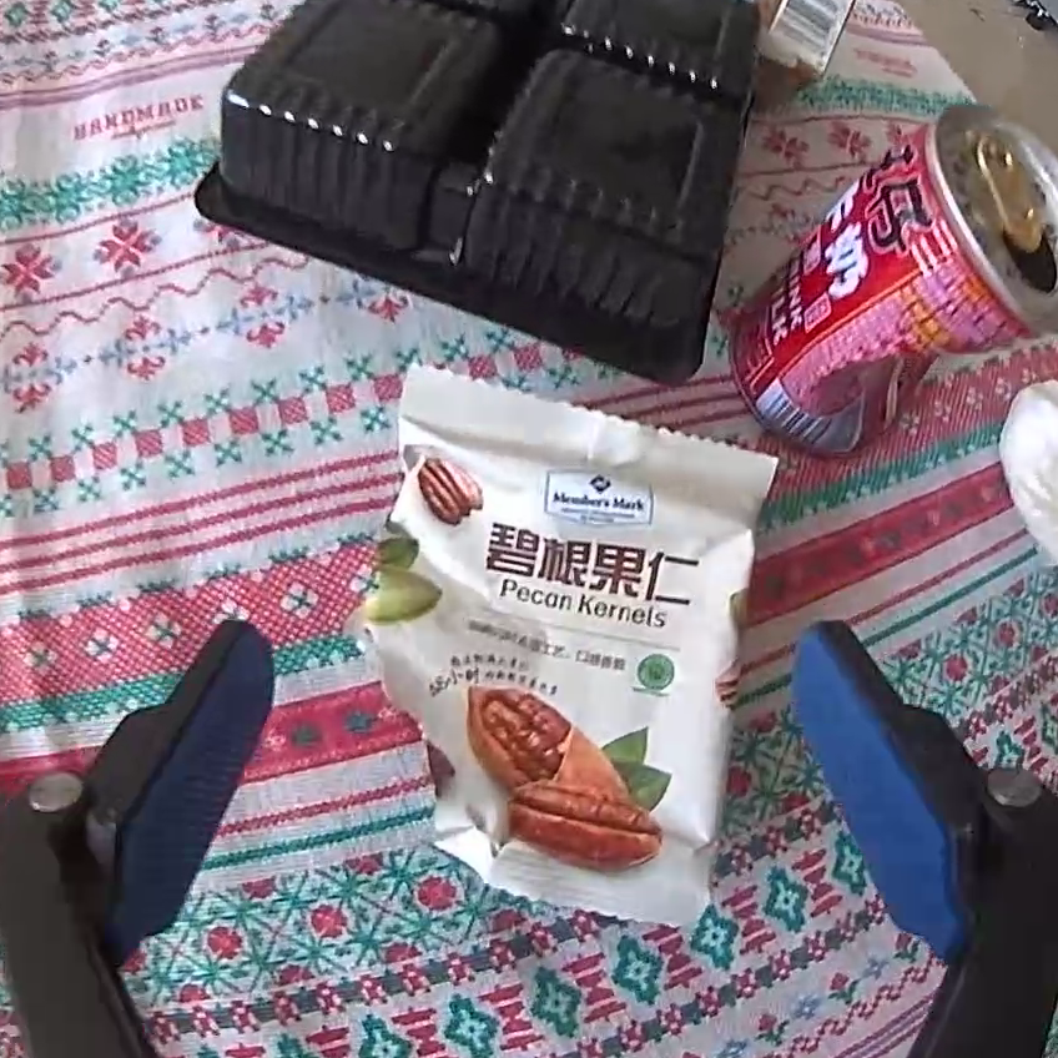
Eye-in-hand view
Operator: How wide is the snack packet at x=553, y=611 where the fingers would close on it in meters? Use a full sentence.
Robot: A grasp on the snack packet at x=553, y=611 requires a jaw opening of about 0.069 meters.
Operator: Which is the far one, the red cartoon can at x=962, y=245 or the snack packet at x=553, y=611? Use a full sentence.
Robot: Of the red cartoon can at x=962, y=245 and the snack packet at x=553, y=611, the more distant from the viewpoint is the snack packet.
